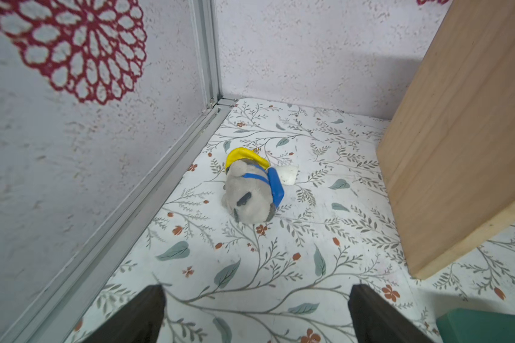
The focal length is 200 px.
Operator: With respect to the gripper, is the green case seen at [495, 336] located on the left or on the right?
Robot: right
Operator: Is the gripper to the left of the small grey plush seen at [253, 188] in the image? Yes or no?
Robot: no
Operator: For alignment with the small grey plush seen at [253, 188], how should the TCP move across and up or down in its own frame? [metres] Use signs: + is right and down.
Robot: -0.01, 0.02
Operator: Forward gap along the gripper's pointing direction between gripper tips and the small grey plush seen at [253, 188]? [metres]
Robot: 0.14
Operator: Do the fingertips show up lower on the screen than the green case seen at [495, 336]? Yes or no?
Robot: no
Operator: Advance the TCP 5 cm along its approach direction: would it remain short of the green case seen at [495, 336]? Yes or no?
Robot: no
